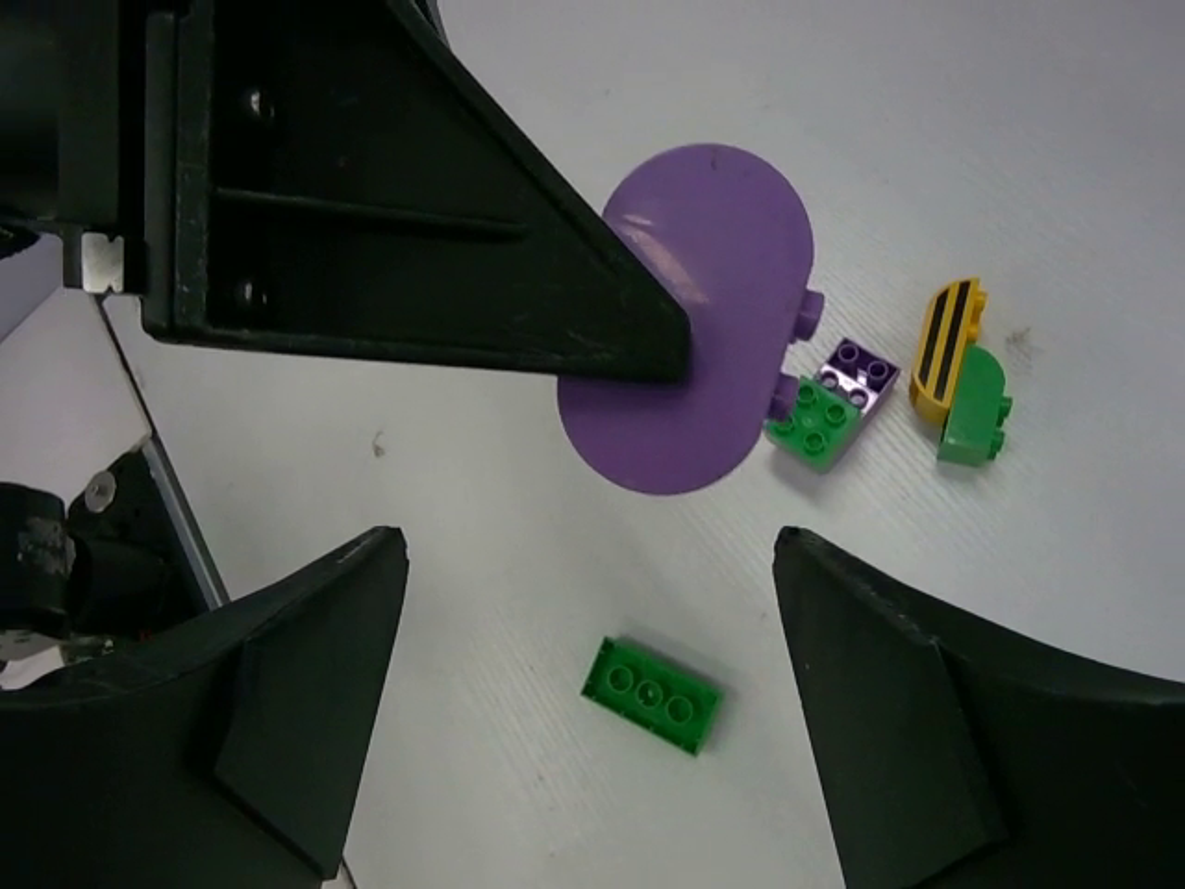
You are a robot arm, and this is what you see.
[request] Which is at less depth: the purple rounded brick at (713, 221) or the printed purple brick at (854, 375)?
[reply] purple rounded brick
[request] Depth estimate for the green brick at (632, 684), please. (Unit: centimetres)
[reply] 35.1
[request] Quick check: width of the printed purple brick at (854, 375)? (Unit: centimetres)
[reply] 3.2
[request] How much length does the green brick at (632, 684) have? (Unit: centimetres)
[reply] 6.4
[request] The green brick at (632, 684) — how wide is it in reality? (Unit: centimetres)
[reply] 3.3
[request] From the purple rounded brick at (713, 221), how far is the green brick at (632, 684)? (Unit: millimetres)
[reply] 271
